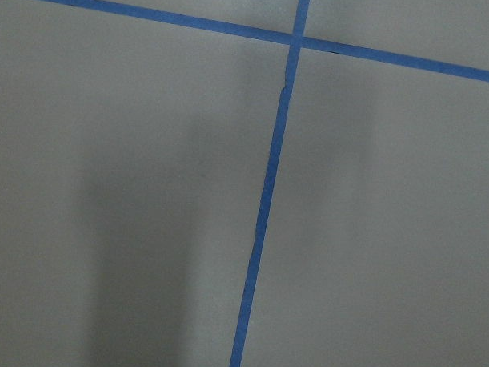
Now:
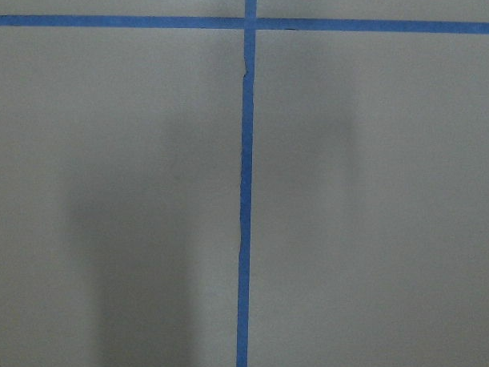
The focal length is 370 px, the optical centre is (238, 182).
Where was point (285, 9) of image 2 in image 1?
[331, 32]
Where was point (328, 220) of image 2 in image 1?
[340, 240]
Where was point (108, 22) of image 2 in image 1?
[161, 17]
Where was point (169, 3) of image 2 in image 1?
[222, 9]
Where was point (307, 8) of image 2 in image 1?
[352, 35]
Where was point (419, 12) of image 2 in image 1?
[457, 56]
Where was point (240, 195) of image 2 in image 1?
[260, 201]
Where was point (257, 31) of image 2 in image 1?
[301, 49]
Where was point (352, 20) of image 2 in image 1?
[393, 53]
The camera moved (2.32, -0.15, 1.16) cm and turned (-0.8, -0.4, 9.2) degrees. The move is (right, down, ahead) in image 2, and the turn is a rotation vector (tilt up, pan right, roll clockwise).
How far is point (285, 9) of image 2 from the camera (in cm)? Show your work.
In image 1: (331, 32)
Lens distortion: small
With the camera's turn undone = (331, 32) rotated by (0.8, 0.4, -9.2) degrees = (309, 12)
Shift in x = 309 - 285 = 24 px
Pixels from centre = 309 - 238 = 71 px
Depth = (focal length * move right - pixels from centre * move ahead) / shift = (370 * 2.32 - 71 * 1.16) / 24 = (858.4 - 82.36) / 24 = 776.04 / 24 = 32.3 cm
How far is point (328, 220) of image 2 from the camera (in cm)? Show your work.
In image 1: (340, 240)
Lens distortion: small
With the camera's turn undone = (340, 240) rotated by (0.8, 0.4, -9.2) degrees = (350, 218)
Shift in x = 350 - 328 = 22 px
Pixels from centre = 350 - 238 = 112 px
Depth = (focal length * move right - pixels from centre * move ahead) / shift = (370 * 2.32 - 112 * 1.16) / 22 = (858.4 - 129.92) / 22 = 728.48 / 22 = 33.1 cm
